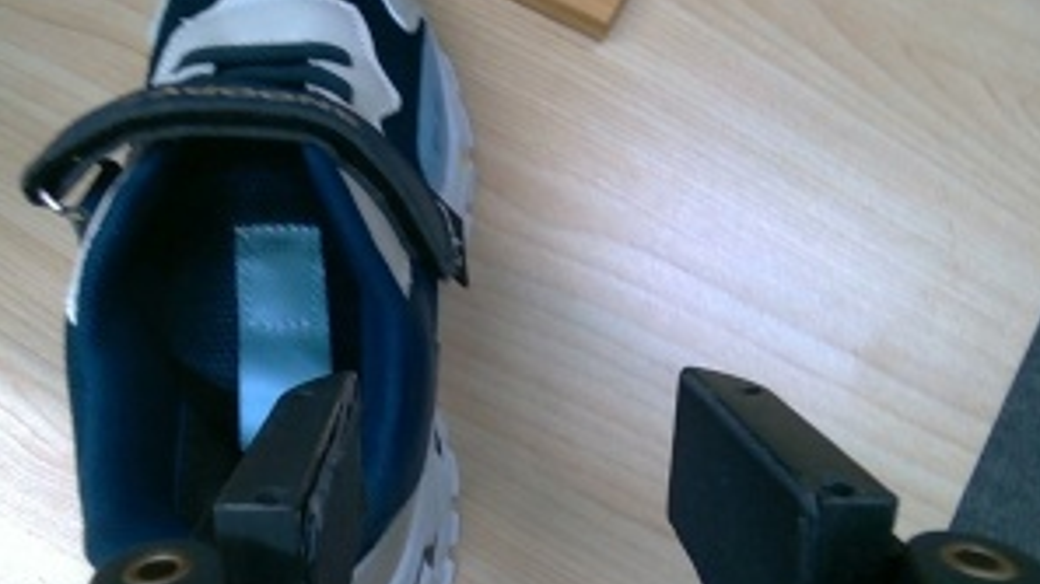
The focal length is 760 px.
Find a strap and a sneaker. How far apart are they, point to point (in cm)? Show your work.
Strap: at (169, 113), depth ≈ 14.0 cm
Sneaker: at (271, 225), depth ≈ 18.1 cm
Gap in the image plane ≈ 1.6 cm
Depth gap = 18.1 − 14.0 = 4.1 cm
Total distance = √(gap in the image plane² + depth gap²) = √(1.6² + 4.1²) = 4.4 cm
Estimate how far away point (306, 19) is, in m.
0.193
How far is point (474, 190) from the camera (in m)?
0.239
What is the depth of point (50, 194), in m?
0.144
